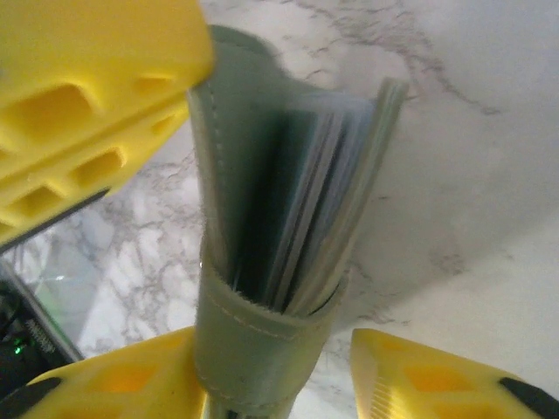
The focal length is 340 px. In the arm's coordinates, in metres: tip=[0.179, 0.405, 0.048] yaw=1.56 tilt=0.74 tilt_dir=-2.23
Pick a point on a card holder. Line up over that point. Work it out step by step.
Card holder: at (257, 353)
Going straight down, the gripper lands at: (281, 344)
Gap right in the image: about 0.012 m, after correcting for the viewing angle (in raw pixels, the point is left of the landing spot)
Gap up in the image: about 0.008 m, after correcting for the viewing angle (in raw pixels, the point is below the landing spot)
Image right, in the arm's axes = (cos(yaw), sin(yaw)) = (cos(1.56), sin(1.56)) = (0.011, 1.000)
Image up, in the arm's axes = (-sin(yaw), cos(yaw)) = (-1.000, 0.011)
Move = gap right * image right + gap up * image up = 0.012 * (0.011, 1.000) + 0.008 * (-1.000, 0.011) = (-0.008, 0.012) m
Goal = tip + move = (0.179, 0.405) + (-0.008, 0.012) = (0.171, 0.417) m
Length of the move = sqrt((-0.008)^2 + 0.012^2) = 0.014 m
Lined up before moving (within 0.02 m)? 0.014 < 0.02, so yes
